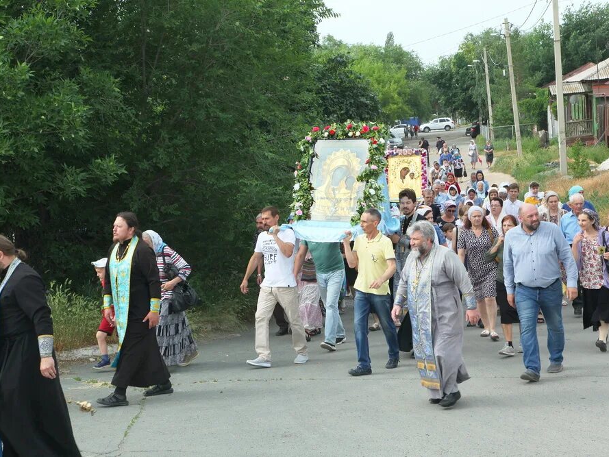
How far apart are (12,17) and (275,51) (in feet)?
15.0

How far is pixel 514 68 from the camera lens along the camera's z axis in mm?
69503

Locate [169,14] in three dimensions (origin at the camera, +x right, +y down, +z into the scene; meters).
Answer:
(-2.09, -3.31, 14.12)

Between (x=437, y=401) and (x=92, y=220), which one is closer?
(x=437, y=401)

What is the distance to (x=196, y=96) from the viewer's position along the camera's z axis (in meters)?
15.0

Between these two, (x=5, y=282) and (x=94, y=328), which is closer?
(x=5, y=282)

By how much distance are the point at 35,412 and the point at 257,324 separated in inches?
174

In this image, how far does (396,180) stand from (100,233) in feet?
26.2

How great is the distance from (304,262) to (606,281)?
4012mm

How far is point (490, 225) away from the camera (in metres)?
11.8

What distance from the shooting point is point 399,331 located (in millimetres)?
10470

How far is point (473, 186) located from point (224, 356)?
1218 centimetres

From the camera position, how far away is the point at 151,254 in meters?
8.68

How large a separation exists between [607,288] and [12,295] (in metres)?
7.34

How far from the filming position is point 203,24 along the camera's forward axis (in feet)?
48.1

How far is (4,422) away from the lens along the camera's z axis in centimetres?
637

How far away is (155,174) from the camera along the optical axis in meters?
15.4

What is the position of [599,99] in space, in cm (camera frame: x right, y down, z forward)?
(1571, -687, 4881)

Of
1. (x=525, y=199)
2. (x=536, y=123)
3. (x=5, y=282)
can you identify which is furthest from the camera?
(x=536, y=123)

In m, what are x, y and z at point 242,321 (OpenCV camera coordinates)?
(-0.99, 1.48, 14.48)

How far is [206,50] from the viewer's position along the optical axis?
14.8 m

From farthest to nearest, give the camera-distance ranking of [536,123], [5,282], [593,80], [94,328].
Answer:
[536,123] → [593,80] → [94,328] → [5,282]

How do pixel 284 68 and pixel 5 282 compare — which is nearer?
pixel 5 282
